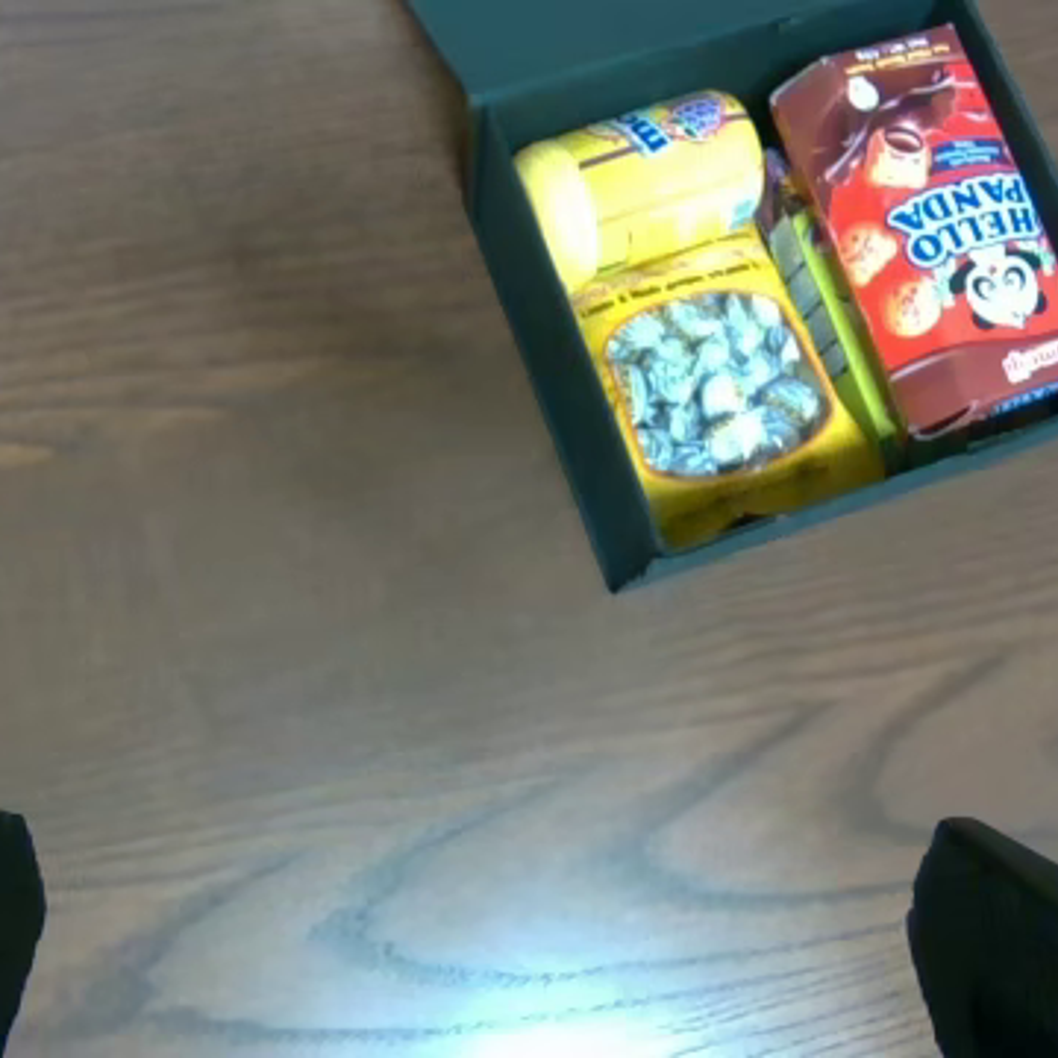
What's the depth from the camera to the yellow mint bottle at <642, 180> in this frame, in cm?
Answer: Depth: 35 centimeters.
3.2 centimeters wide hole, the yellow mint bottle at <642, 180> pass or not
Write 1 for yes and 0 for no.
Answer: 0
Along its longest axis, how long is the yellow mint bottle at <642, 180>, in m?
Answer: About 0.09 meters, I think.
